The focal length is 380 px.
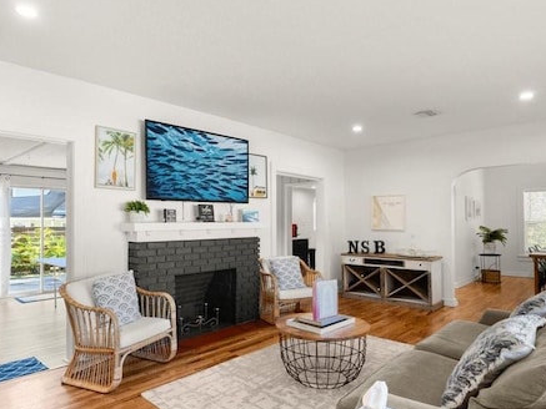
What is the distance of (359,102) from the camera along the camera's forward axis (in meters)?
4.30

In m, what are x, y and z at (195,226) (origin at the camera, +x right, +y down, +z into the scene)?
(-0.89, 0.26, 4.32)

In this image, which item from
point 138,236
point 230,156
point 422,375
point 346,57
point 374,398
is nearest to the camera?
point 374,398

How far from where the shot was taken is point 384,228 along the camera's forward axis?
21.4ft

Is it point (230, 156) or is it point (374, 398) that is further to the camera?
point (230, 156)

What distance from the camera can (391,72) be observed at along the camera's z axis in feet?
11.3

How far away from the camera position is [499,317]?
3113 millimetres

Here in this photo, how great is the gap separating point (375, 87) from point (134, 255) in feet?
9.73

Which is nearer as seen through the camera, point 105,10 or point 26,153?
point 105,10

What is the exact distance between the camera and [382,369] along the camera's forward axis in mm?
2215

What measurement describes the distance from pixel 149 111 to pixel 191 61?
116 cm

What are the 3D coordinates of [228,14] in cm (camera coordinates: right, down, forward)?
(-29, -121, 248)

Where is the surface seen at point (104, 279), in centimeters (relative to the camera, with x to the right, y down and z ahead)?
(-151, 68, 334)

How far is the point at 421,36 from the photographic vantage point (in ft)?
9.14

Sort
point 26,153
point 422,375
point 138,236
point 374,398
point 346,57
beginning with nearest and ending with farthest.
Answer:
1. point 374,398
2. point 422,375
3. point 346,57
4. point 138,236
5. point 26,153

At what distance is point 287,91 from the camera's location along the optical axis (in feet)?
12.9

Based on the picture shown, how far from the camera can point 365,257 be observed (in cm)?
618

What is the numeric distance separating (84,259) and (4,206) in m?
4.29

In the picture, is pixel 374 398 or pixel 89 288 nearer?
pixel 374 398

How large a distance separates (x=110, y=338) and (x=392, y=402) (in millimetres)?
2349

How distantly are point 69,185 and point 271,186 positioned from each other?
8.94 feet

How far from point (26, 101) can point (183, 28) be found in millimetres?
1642

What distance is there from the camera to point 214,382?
9.90 ft
